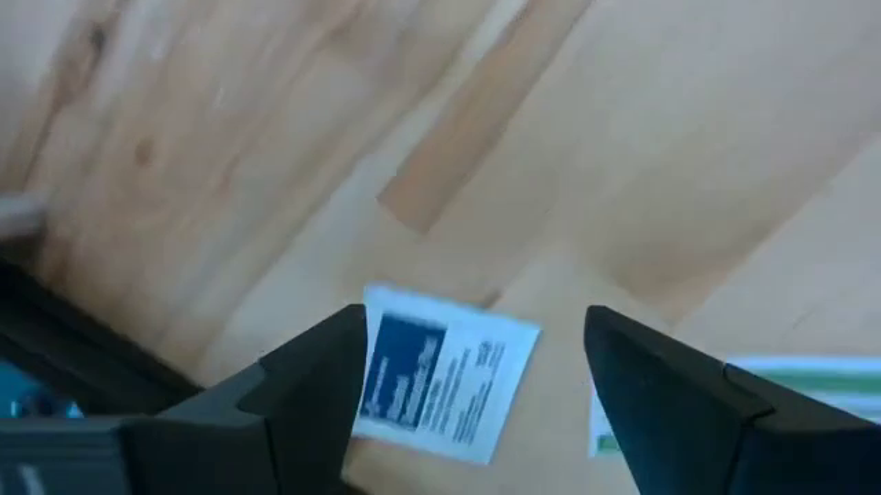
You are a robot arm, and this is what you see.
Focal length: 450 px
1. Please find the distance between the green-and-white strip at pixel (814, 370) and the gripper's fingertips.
10.1 centimetres
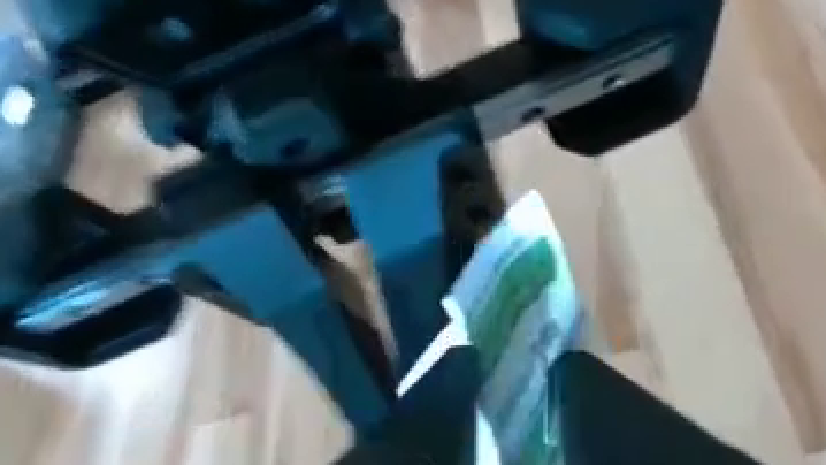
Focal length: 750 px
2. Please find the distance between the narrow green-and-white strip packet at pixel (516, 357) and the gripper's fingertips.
1.2 centimetres
